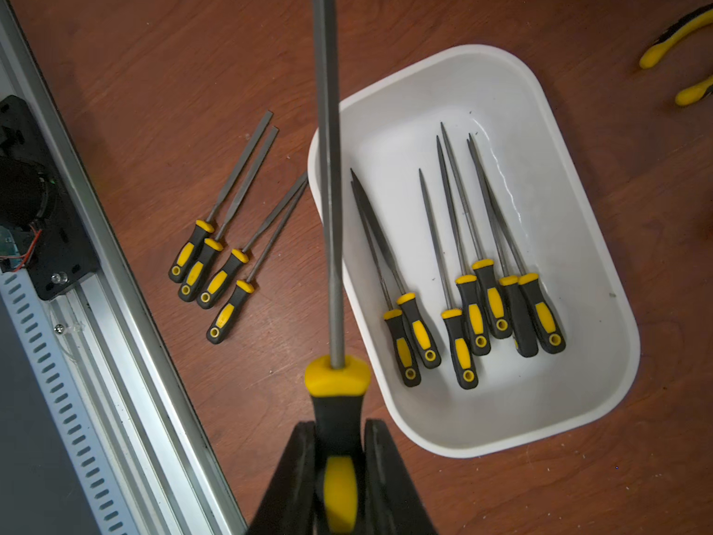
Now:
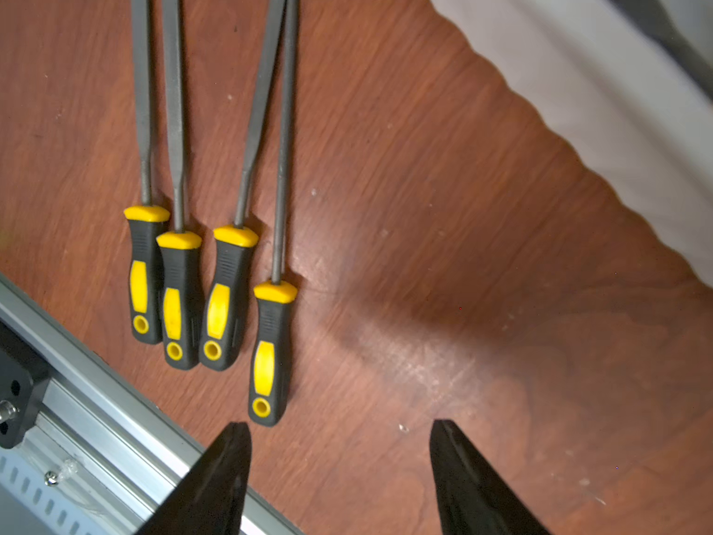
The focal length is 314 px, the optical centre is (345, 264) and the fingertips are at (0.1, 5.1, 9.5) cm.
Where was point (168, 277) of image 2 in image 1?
[201, 257]
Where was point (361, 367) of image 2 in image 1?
[265, 336]
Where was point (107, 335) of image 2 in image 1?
[146, 266]
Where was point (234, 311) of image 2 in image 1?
[224, 285]
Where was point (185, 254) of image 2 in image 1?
[213, 251]
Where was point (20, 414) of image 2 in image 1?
[67, 284]
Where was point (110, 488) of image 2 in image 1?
[91, 350]
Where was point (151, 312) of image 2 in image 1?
[184, 268]
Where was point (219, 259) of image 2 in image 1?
[228, 261]
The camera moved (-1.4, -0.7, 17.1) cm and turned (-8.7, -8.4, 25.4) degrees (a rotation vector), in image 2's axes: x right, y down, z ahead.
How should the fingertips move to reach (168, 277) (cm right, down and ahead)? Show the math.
Match in image 1: (201, 257)
Lens distortion: small
With the camera's turn undone = (201, 257) rotated by (8.7, 8.4, -25.4) degrees = (252, 262)
Shift in x = 252 - 168 = 84 px
Pixels from centre = 252 - 345 = -93 px
Depth = (focal length * move right - pixels from centre * move ahead) / shift = (314 * (-1.4) - (-93) * 17.1) / 84 = (-439.6 - (-1590.3)) / 84 = 1150.7 / 84 = 13.7 cm
Right of the camera = (x - centre x) * depth / focal length = (168 - 345) * 13.7 / 314 = -7.7 cm
Down from the camera = (y - centre y) * depth / focal length = (277 - 264) * 13.7 / 314 = 0.6 cm
From the fingertips = (right, down, depth) - fingertips = (-7.7, 0.6, 13.7) - (0.1, 5.1, 9.5) = (-7.8, -4.5, 4.2) cm
If I closed now, would that point be between the fingertips? no
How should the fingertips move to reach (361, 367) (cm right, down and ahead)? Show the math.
Match in image 1: (265, 336)
Lens distortion: small
With the camera's turn undone = (265, 336) rotated by (8.7, 8.4, -25.4) degrees = (339, 304)
Shift in y = 304 - 367 = -63 px
Pixels from centre = 304 - 264 = 40 px
Depth = (focal length * move down - pixels from centre * move ahead) / shift = (314 * (-0.7) - 40 * 17.1) / (-63) = (-219.8 - 684) / (-63) = -903.8 / (-63) = 14.3 cm
Right of the camera: about 0.8 cm
Down from the camera: about 4.4 cm
From the fingertips = (right, down, depth) - fingertips = (0.8, 4.4, 14.3) - (0.1, 5.1, 9.5) = (0.7, -0.7, 4.8) cm
If I closed now, would that point be between the fingertips? no
